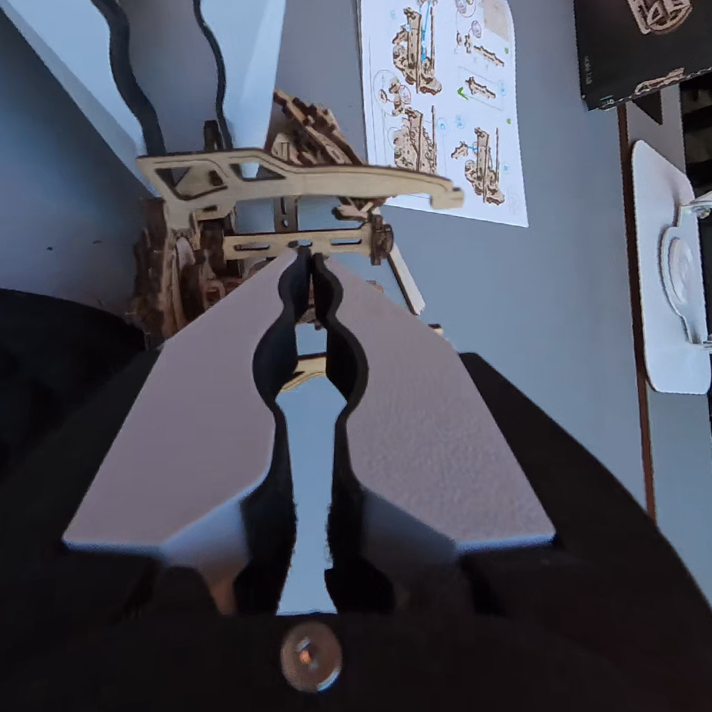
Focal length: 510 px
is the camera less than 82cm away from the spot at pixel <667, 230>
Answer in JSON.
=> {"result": true}
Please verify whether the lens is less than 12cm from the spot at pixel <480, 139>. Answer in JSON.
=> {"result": false}
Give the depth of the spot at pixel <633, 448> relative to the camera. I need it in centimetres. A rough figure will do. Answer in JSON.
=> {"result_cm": 43}
